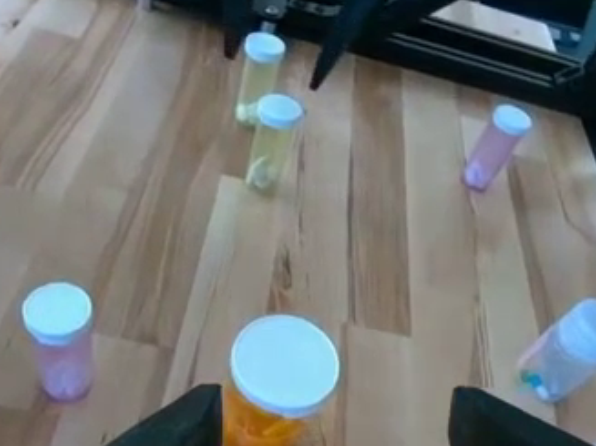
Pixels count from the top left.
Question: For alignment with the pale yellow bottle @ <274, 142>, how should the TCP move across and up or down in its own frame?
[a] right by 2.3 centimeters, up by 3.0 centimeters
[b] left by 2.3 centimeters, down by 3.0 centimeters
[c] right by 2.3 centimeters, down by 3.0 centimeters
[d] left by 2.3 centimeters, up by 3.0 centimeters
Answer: [d]

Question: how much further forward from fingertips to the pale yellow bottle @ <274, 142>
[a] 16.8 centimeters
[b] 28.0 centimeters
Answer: [b]

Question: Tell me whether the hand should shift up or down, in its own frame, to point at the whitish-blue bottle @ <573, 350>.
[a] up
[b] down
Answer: [b]

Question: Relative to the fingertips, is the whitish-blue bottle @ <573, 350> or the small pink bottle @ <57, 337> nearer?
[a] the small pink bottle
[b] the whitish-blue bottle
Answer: [a]

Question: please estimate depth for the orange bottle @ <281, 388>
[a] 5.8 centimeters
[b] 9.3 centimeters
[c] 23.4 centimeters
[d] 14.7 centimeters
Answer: [c]

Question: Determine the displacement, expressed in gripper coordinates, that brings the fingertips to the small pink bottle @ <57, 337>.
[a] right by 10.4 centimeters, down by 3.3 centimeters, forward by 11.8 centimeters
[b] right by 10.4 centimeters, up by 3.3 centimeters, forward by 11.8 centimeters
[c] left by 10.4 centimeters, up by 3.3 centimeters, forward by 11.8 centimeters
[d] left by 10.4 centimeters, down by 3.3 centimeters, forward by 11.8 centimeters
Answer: [d]

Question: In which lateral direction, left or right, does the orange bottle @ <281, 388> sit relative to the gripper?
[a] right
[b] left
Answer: [b]

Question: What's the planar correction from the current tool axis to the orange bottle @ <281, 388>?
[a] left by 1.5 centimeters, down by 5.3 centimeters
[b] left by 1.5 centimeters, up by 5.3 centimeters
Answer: [a]

